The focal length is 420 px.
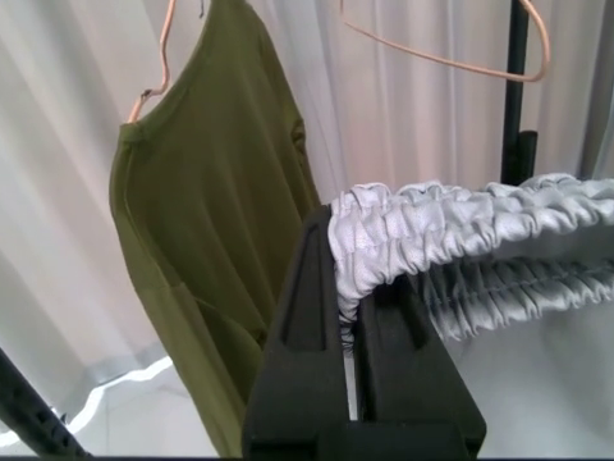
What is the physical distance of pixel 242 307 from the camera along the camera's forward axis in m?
0.40

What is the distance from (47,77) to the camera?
0.88 meters

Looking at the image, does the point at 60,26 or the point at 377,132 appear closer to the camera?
the point at 60,26

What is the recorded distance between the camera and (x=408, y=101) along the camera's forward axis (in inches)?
50.89

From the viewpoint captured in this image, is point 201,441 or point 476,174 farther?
point 476,174

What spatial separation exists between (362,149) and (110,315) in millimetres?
889

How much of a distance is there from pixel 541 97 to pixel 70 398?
1.86 m

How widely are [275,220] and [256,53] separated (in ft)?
0.64

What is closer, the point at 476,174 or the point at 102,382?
the point at 102,382

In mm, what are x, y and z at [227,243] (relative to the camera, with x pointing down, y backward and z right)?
(13, -395, -77)

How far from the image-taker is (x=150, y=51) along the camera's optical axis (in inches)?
36.72

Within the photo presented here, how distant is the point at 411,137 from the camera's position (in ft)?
4.45

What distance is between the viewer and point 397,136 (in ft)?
4.35

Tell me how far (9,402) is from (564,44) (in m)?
1.79

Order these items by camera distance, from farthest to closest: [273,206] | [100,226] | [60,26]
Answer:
[100,226]
[60,26]
[273,206]

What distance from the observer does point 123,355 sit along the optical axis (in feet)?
4.13

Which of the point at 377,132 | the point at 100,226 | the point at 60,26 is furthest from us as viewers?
the point at 377,132

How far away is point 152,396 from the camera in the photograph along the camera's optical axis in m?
1.22

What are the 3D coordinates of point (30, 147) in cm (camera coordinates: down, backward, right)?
(-18.6, -92.0, -62.5)

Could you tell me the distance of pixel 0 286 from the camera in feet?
3.32

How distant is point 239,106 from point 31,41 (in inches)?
27.75

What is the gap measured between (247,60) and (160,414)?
1.07 metres

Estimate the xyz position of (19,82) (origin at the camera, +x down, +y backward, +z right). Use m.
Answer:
(-0.313, -0.865, -0.609)
